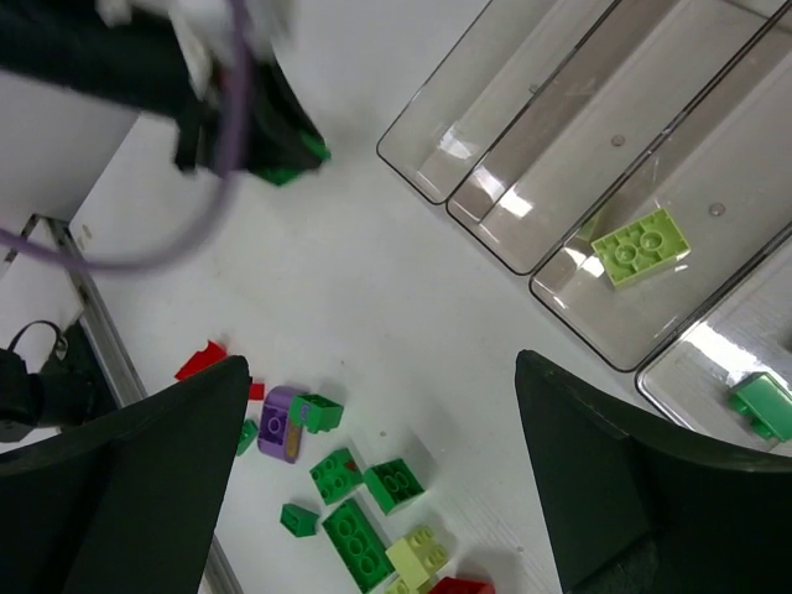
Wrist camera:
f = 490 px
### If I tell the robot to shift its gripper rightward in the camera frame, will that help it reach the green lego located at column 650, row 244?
yes

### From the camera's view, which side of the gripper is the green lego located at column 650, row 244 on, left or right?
right

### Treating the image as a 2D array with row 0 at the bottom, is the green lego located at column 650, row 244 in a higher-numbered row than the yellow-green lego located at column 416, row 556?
yes

